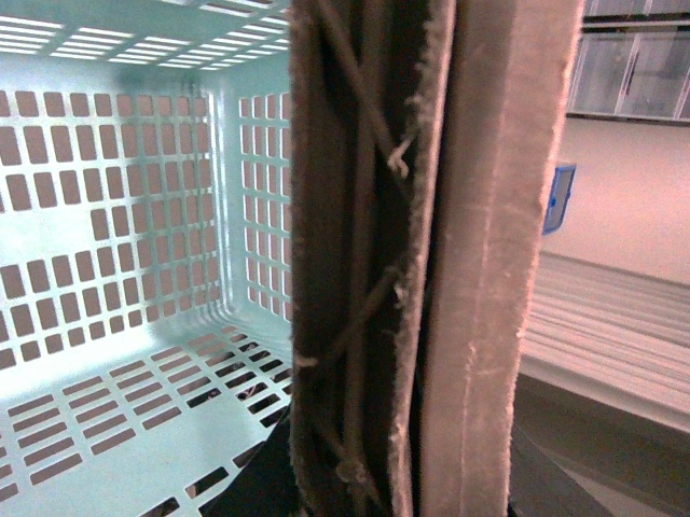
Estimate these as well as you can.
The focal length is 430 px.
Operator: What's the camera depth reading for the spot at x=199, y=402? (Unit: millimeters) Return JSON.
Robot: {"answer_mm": 293}
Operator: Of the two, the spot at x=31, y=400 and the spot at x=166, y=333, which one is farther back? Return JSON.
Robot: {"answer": "spot at x=166, y=333"}
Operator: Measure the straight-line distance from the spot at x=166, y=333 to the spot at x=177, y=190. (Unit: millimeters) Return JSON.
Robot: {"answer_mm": 115}
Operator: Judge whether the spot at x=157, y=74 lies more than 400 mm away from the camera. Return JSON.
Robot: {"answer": false}
